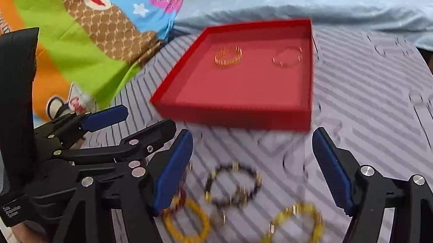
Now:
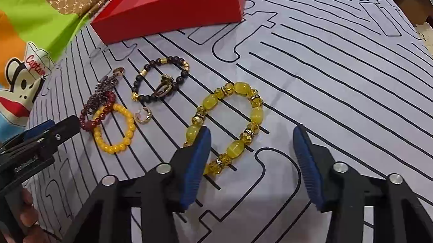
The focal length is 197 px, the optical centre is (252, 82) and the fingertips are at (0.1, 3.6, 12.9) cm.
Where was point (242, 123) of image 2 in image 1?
[305, 237]
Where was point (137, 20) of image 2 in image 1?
[203, 113]
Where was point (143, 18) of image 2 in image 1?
[209, 113]
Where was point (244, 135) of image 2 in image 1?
out of view
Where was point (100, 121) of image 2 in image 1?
[173, 213]
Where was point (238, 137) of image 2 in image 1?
out of view
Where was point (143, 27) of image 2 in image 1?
[208, 118]
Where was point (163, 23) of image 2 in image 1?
[232, 123]
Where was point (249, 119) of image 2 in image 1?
[311, 235]
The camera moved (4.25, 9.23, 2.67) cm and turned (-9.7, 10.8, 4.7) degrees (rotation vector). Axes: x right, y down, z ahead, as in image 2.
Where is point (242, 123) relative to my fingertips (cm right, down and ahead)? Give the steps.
Match in image 1: (305, 237)
Lens distortion: too large to triangulate
Estimated depth ≈ 15.2 cm
Right of the camera = (x - centre x) × depth / focal length = (242 - 252) × 15.2 / 197 = -0.8 cm
Down from the camera = (y - centre y) × depth / focal length = (123 - 82) × 15.2 / 197 = 3.2 cm
From the fingertips = (right, down, depth) - fingertips = (-0.8, 3.2, 15.2) - (0.1, 3.6, 12.9) = (-0.9, -0.4, 2.3) cm
Would the fingertips close on that exact spot? no
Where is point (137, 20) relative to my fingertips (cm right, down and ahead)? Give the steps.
Match in image 1: (203, 113)
Lens distortion: too large to triangulate
Estimated depth ≈ 22.0 cm
Right of the camera ≈ -15.3 cm
Down from the camera ≈ -8.3 cm
From the fingertips = (right, down, depth) - fingertips = (-15.3, -8.3, 22.0) - (0.1, 3.6, 12.9) = (-15.4, -11.9, 9.1) cm
Would the fingertips close on that exact spot? no
